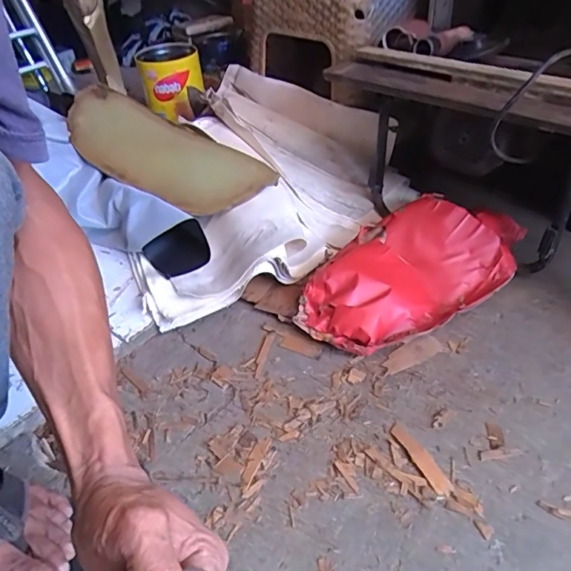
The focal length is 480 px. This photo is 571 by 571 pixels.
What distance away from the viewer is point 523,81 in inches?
23.44

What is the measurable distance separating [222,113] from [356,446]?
2.125ft

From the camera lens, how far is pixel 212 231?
74.7 cm

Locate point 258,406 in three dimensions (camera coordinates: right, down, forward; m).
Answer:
(-0.032, 0.141, 0.560)

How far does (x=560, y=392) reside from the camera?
0.55m

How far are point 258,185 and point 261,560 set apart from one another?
0.50 meters

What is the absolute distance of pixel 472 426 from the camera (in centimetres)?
52.6

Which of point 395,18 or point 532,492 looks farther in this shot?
point 395,18

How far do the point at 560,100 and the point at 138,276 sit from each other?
61.4cm

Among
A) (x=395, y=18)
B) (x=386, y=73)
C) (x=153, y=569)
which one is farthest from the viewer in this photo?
(x=395, y=18)

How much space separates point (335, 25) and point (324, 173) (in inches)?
9.58

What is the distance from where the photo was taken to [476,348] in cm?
61.2

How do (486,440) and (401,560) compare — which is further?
(486,440)

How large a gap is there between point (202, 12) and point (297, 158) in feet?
2.34

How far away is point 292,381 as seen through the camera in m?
0.59

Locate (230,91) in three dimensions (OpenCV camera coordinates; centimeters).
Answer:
(-11.7, -41.6, 102.8)

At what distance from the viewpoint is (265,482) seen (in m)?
0.49

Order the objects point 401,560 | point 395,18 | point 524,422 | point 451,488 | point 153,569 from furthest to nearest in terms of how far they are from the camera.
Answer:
point 395,18
point 524,422
point 451,488
point 401,560
point 153,569

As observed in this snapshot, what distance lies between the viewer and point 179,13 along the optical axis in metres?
1.35

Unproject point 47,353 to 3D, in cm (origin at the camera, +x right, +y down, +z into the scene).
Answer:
(-16.5, 4.7, 33.3)

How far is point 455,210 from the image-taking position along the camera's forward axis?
691 mm

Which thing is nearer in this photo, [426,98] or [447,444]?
[447,444]

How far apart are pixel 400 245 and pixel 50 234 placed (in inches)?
19.79
